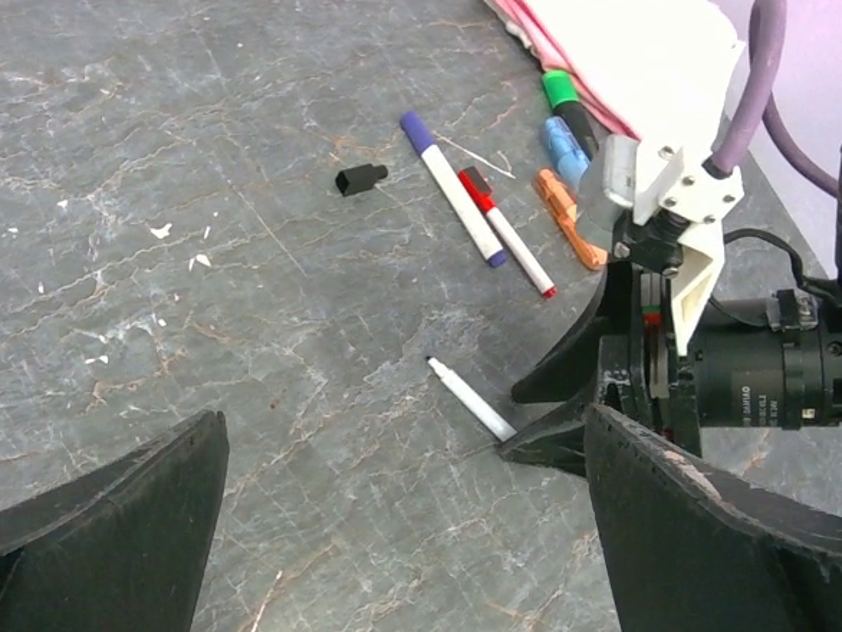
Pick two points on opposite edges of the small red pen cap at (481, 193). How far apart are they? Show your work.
Real size: about 3.3 cm
Opposite edges: (464, 168), (492, 208)
Size in the image = sqrt((492 - 464)^2 + (208 - 168)^2) = 49 px
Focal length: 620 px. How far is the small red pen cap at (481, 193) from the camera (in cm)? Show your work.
Distance from the camera = focal length * real size / size in the image = 620 * 3.3 / 49 = 41.8 cm
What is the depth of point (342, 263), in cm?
35.8
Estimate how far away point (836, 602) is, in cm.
6.1
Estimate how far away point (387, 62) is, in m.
0.45
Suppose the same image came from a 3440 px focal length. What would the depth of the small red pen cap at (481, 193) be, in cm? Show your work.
Distance from the camera = focal length * real size / size in the image = 3440 * 3.3 / 49 = 231.7 cm
